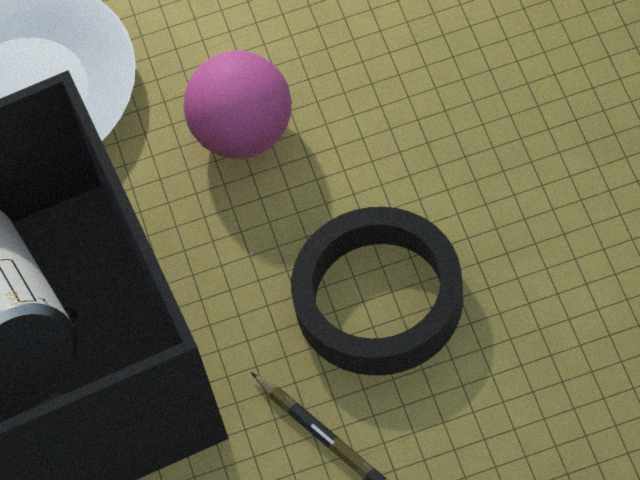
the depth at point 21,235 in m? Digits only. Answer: 1.3
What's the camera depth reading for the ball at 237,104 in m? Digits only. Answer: 1.3
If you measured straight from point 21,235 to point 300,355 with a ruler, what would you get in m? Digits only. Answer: 0.2
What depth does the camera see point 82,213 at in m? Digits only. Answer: 1.3
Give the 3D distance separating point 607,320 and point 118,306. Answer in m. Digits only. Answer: 0.3
